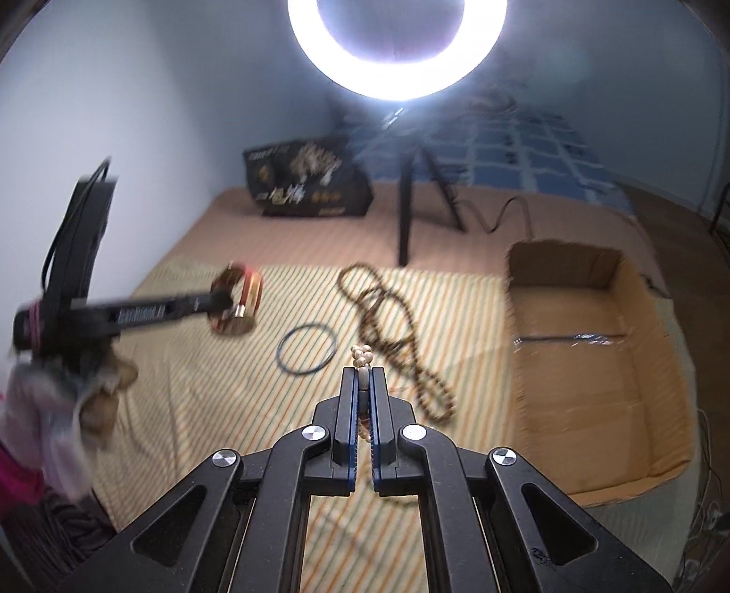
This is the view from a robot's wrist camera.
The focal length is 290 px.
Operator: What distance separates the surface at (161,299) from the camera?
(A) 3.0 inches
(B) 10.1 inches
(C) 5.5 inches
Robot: C
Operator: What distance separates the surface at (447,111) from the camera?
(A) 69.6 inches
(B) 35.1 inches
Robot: B
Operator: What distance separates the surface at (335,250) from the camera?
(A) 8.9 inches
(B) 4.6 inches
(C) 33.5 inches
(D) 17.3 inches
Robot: D
